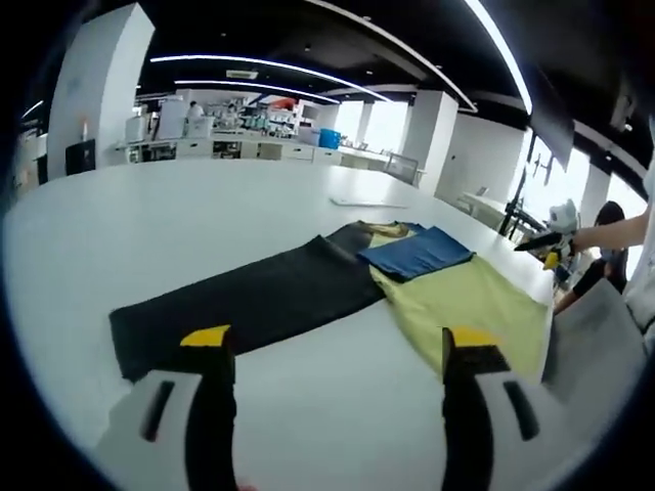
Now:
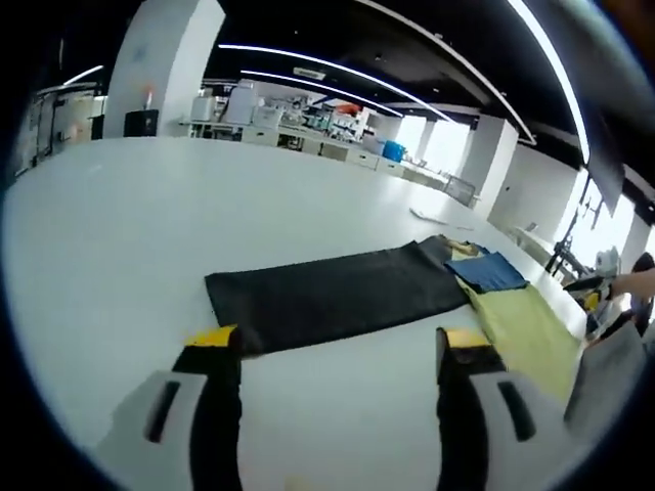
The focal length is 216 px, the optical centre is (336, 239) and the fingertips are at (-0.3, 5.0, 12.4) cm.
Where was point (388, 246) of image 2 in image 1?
[294, 245]
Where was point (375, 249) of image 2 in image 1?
[281, 250]
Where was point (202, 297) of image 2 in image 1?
[107, 336]
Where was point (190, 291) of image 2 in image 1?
[99, 331]
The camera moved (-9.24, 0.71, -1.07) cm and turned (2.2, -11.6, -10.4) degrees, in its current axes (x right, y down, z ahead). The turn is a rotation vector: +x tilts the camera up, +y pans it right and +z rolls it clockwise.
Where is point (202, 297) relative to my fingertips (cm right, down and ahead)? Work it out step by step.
Same point in image 1: (107, 336)
Lens distortion: too large to triangulate
Depth: about 15.6 cm
Right of the camera: about -11.6 cm
Down from the camera: about 5.0 cm
Offset = (right, down, depth) - fingertips = (-11.6, 5.0, 15.6) - (-0.3, 5.0, 12.4) = (-11.3, 0.0, 3.2) cm
If I closed now, would that point be between the fingertips? no
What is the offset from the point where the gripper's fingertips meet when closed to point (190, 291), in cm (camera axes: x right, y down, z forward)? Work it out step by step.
Same point in image 1: (99, 331)
Lens distortion: too large to triangulate
Depth: about 15.6 cm
Right of the camera: about -12.9 cm
Down from the camera: about 4.6 cm
Offset = (right, down, depth) - fingertips = (-12.9, 4.6, 15.6) - (-0.3, 5.0, 12.4) = (-12.6, -0.4, 3.2) cm
If I closed now, would that point be between the fingertips? no
